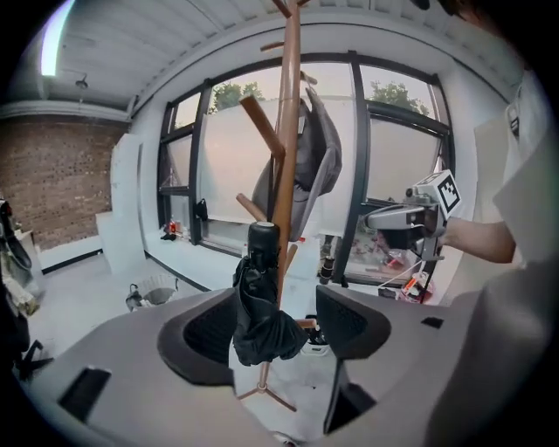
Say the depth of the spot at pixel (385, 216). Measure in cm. Approx. 18.8 centimeters.
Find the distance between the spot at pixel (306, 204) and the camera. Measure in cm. Approx. 18.2 centimeters.
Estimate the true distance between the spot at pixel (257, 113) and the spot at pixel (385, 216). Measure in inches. Approx. 9.5 inches.
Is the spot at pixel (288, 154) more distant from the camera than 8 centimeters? Yes.
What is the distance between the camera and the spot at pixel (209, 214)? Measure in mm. Approx. 1518 millimeters.
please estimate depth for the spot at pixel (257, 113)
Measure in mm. Approx. 116 millimeters.
